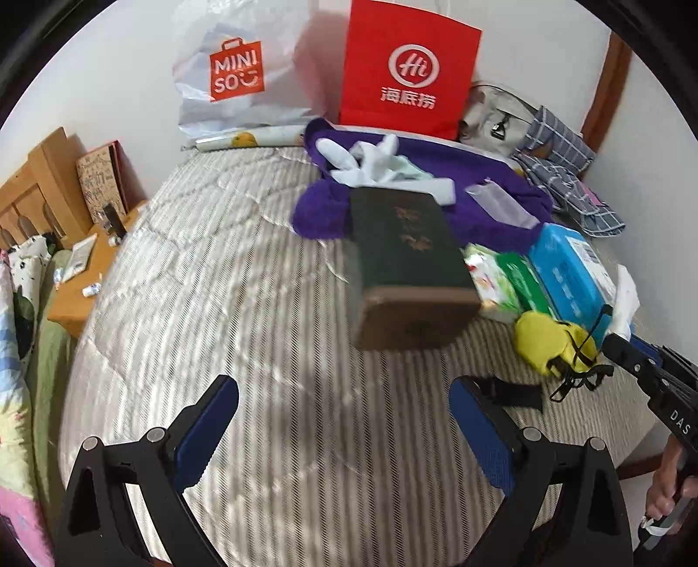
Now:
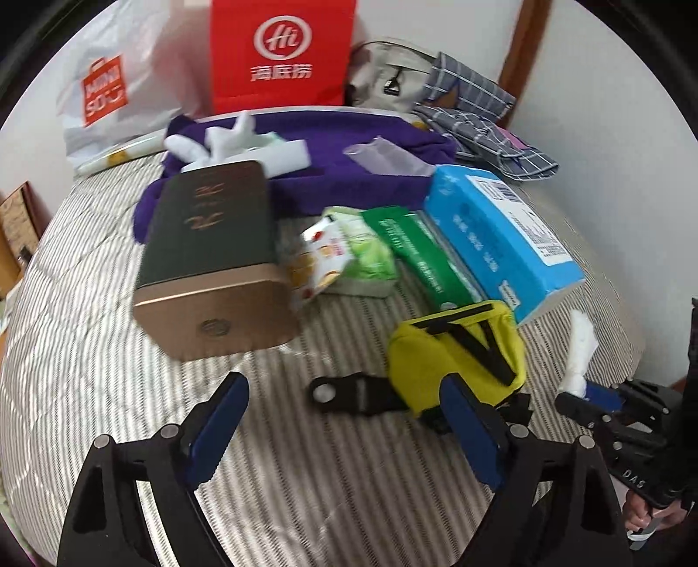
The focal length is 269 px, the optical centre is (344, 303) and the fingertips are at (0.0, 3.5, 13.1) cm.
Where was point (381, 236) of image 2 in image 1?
[508, 276]
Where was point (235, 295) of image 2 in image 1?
[451, 308]
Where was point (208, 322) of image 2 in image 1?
[418, 323]
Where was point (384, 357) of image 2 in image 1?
[506, 368]
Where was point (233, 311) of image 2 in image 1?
[443, 319]
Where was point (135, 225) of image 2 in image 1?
[295, 218]
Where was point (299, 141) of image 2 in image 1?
[449, 181]
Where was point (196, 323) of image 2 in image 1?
[408, 322]
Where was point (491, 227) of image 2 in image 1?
[581, 284]
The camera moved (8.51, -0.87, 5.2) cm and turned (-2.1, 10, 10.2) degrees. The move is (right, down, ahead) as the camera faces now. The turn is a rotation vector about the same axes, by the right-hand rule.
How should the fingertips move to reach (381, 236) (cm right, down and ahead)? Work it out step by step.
In image 1: (508, 276)
Lens distortion: too large to triangulate
Depth by eye ~ 20.0 cm
Right of the camera = (x - centre x) * depth / focal length = (381 - 344) * 20.0 / 269 = 2.8 cm
Down from the camera = (y - centre y) * depth / focal length = (236 - 303) * 20.0 / 269 = -5.0 cm
From the fingertips = (right, down, depth) - fingertips = (2.8, -5.0, 20.0) - (0.0, 3.5, 13.1) = (2.8, -8.5, 6.9) cm
Between the fingers? no
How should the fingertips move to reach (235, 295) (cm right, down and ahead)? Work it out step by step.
In image 1: (451, 308)
Lens distortion: too large to triangulate
Depth by eye ~ 11.2 cm
Right of the camera ~ -4.8 cm
Down from the camera ~ -0.3 cm
From the fingertips = (right, down, depth) - fingertips = (-4.8, -0.3, 11.2) - (0.0, 3.5, 13.1) = (-4.8, -3.8, -1.9) cm
Between the fingers? no
